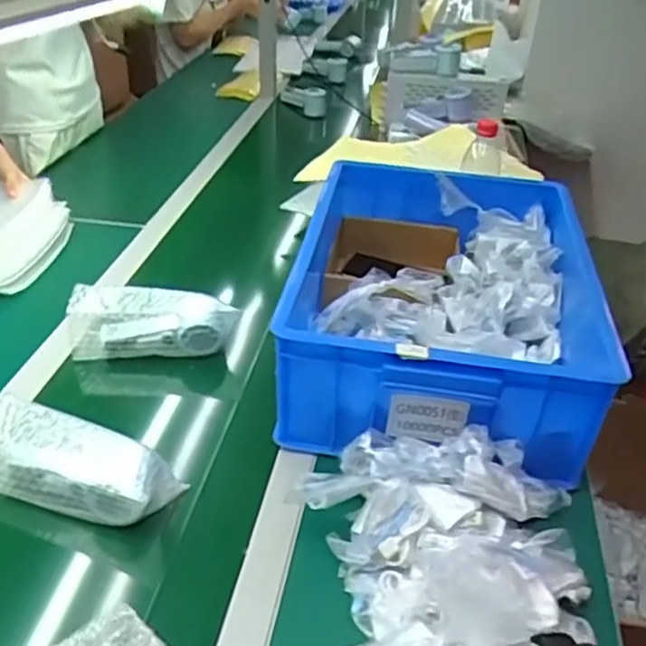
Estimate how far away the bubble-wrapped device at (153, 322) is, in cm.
89.0
